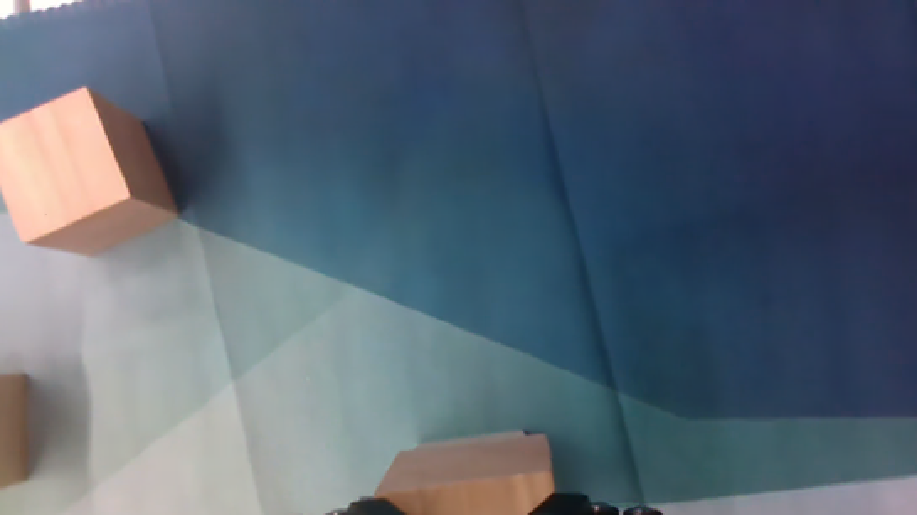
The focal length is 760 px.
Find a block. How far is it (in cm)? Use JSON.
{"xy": [76, 167], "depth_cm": 37.3}
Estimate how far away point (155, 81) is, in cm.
43.5
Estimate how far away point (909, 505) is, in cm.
41.5
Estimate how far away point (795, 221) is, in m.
0.42
